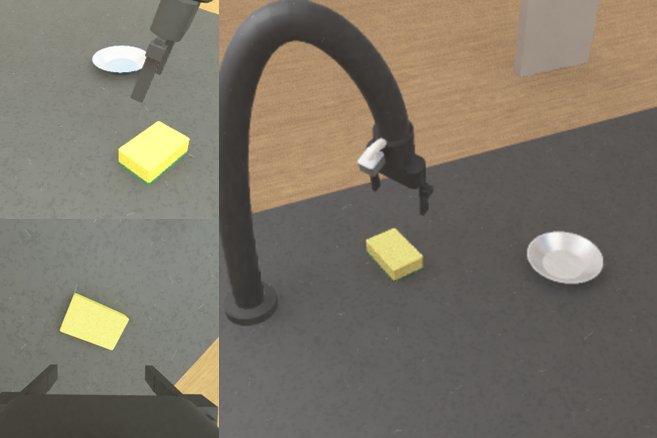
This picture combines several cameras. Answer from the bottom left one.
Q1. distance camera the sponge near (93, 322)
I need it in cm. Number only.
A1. 25

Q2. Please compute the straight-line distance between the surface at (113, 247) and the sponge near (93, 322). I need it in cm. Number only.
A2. 13

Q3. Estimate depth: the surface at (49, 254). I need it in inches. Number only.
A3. 9

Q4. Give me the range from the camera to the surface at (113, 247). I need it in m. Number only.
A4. 0.25

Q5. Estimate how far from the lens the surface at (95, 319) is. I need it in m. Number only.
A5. 0.25

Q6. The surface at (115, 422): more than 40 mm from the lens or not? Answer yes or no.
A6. Yes

